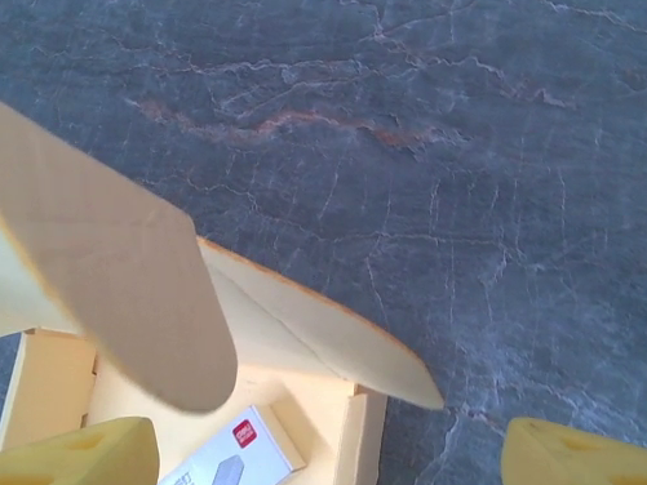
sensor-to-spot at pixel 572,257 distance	18.6 cm
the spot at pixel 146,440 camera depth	8.9 cm
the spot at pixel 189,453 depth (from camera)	21.9 cm
